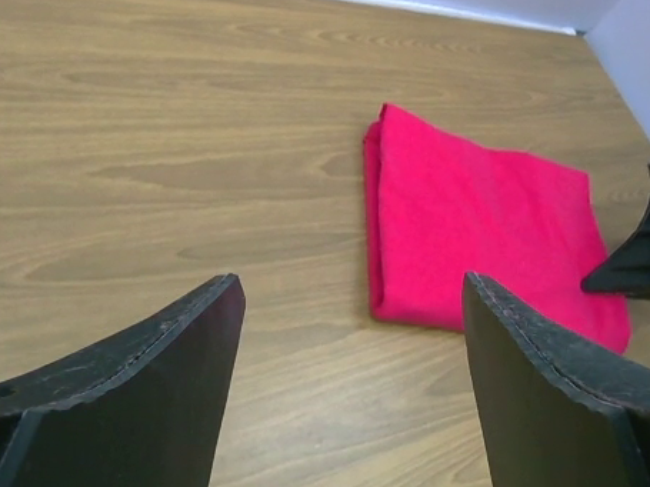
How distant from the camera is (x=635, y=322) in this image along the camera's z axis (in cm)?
56.7

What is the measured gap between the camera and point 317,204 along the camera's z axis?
0.487m

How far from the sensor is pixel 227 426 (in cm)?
37.2

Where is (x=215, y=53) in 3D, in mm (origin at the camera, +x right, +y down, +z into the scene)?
(-102, -178, 527)

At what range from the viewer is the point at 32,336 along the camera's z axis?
357 millimetres

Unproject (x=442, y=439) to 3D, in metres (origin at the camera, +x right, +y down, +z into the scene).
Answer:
(0.089, 0.149, 0.423)

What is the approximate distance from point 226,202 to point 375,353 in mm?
168

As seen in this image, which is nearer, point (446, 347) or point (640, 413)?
point (640, 413)

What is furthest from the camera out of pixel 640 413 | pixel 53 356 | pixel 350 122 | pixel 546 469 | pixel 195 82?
pixel 350 122

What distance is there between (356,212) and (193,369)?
0.391 meters

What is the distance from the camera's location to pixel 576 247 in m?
0.558

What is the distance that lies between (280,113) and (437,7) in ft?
1.095

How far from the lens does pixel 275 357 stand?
406mm

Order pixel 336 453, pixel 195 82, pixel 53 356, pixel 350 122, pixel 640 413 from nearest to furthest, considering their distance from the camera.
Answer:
pixel 640 413, pixel 53 356, pixel 336 453, pixel 195 82, pixel 350 122

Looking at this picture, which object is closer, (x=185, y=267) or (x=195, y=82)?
(x=185, y=267)

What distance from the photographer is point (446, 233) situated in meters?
0.501

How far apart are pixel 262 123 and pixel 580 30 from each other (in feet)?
2.097

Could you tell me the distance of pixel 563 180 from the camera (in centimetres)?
59.3

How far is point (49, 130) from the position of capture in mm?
427

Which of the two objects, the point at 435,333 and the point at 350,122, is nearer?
the point at 435,333

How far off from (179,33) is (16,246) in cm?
25.1

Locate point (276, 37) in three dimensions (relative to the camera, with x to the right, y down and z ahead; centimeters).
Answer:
(-4.9, -21.1, 57.0)

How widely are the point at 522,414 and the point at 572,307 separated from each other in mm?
471
